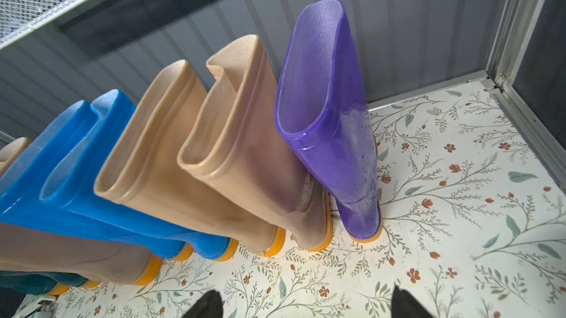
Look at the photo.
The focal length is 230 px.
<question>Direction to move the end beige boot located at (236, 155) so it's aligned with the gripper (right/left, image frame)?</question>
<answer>right</answer>
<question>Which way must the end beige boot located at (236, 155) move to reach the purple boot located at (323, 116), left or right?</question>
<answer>right</answer>
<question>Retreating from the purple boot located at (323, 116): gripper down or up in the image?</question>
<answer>down</answer>
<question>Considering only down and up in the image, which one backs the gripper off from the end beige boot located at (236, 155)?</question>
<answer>down</answer>
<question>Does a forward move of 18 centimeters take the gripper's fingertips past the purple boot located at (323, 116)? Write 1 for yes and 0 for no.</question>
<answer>1</answer>
